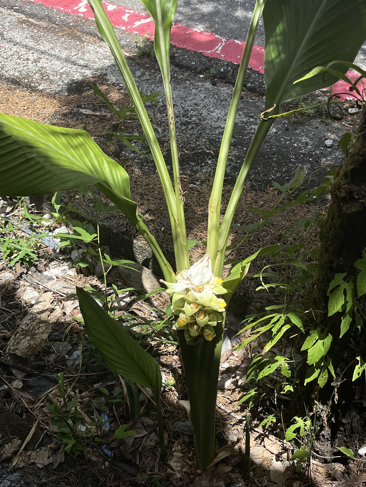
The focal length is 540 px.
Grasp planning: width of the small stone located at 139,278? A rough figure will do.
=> 7 centimetres.
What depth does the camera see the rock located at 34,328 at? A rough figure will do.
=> 136 centimetres.
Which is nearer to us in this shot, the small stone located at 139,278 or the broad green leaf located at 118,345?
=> The broad green leaf.
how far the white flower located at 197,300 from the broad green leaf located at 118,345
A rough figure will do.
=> 17 centimetres.
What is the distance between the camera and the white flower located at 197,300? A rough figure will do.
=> 87 centimetres.
